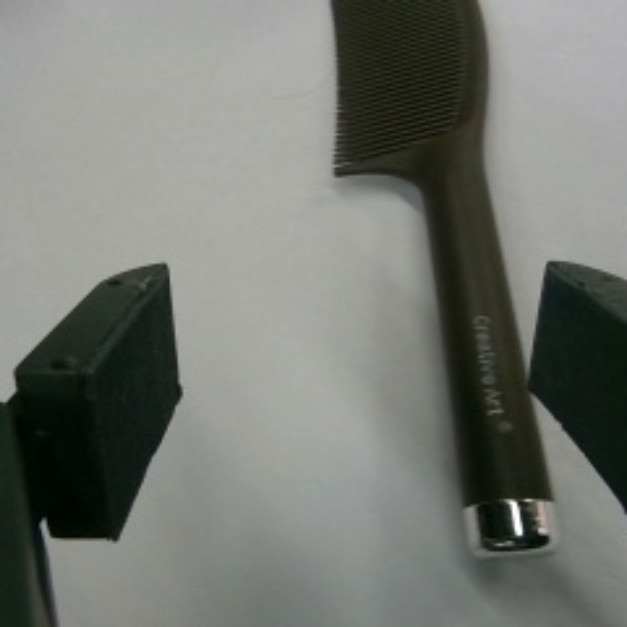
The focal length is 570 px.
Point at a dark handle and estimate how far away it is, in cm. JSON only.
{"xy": [502, 463], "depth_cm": 12.0}
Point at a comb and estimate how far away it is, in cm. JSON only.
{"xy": [411, 45], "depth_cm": 19.5}
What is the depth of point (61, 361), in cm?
7.0
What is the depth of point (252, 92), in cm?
21.0
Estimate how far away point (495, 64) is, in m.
0.189
